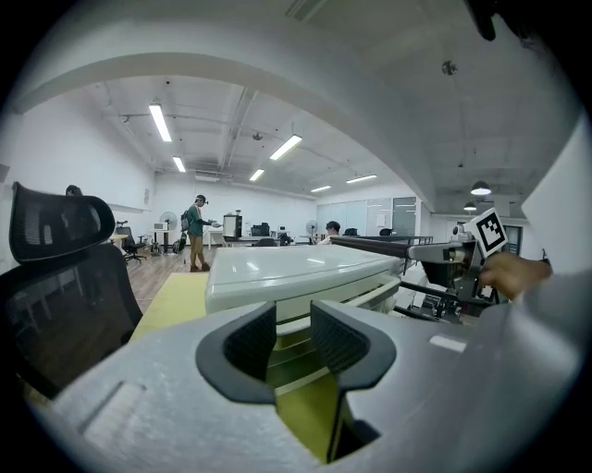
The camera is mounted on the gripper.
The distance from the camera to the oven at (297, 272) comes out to 0.21 meters.
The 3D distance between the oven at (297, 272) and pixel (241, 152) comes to 5.33 meters.
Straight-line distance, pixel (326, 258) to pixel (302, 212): 6.18 meters.
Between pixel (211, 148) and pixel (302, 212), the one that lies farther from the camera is pixel (302, 212).
